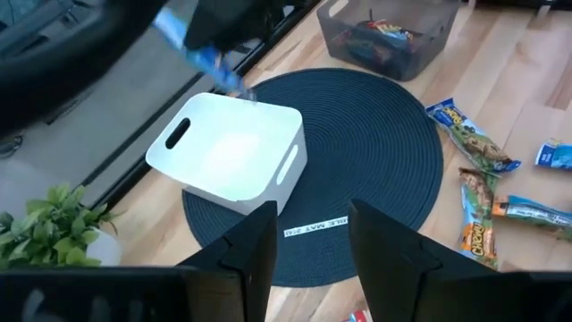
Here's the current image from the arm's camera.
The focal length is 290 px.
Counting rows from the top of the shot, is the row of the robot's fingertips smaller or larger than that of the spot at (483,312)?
Smaller.

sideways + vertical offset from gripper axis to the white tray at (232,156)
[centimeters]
Left by 9.7 centimeters / down by 8.9 centimeters.

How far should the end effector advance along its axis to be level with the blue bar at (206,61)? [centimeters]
14.7 centimeters.

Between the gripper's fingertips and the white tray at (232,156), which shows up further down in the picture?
The gripper's fingertips.

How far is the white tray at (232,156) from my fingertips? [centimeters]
35.7 centimeters.

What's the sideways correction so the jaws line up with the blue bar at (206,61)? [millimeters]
Left by 76 millimeters.

